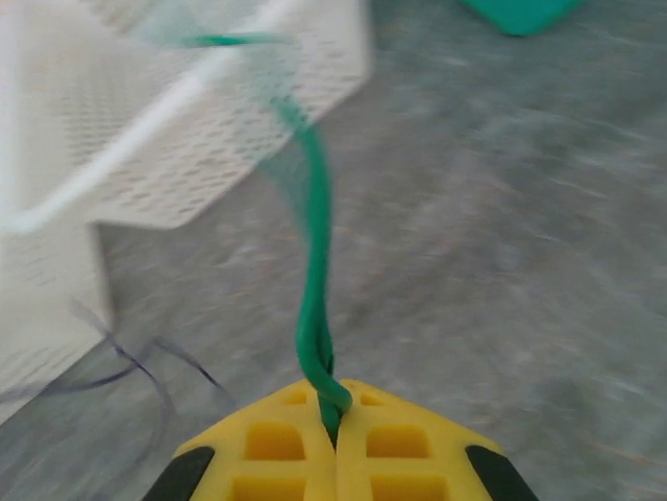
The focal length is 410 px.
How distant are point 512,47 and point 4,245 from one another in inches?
12.49

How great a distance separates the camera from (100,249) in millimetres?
357

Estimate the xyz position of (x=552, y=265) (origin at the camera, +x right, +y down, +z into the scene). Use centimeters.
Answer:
(10.2, 0.9, 19.3)

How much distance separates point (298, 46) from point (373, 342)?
0.528 ft

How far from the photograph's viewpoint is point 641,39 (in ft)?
0.693

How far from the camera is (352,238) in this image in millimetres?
247

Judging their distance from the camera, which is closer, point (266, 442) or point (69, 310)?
point (266, 442)

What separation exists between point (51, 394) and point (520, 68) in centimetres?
41.0

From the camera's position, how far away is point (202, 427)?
0.248 m

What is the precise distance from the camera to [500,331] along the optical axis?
0.634ft

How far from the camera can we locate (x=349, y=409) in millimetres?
75

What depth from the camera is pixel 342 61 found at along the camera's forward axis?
9.67 inches

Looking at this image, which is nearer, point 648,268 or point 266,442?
point 266,442

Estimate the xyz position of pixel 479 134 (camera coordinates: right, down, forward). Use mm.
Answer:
(82, -65, 233)

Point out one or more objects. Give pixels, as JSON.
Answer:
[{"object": "green cable", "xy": [313, 261]}, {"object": "dark purple strand", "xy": [136, 365]}]

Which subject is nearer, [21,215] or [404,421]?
[404,421]

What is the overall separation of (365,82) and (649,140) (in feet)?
0.560

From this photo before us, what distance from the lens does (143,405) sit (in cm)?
27.5
